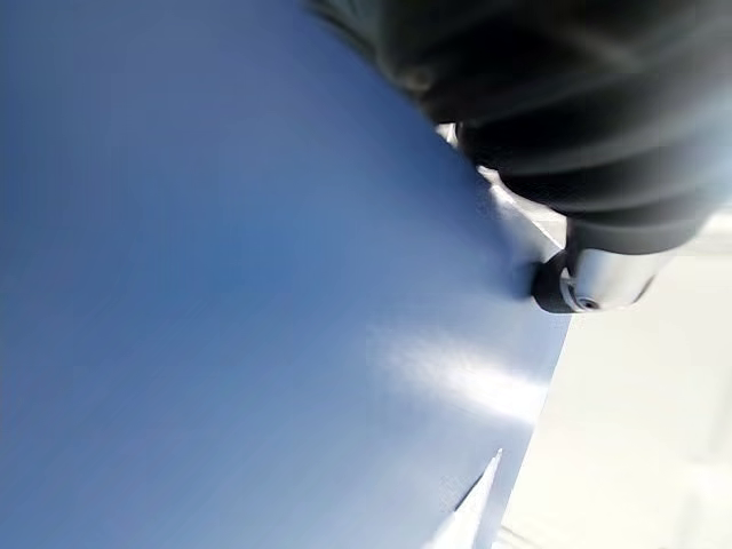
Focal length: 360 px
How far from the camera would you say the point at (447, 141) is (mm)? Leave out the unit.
83
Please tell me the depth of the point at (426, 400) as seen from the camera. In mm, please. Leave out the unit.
96
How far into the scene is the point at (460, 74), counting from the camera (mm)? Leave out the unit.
63
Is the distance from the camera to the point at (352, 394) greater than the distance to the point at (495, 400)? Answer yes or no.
No
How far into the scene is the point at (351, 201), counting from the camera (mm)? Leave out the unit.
64
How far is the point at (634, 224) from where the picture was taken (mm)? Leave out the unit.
78
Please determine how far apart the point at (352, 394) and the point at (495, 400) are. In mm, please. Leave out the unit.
75
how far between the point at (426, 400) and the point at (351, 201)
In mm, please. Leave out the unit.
58
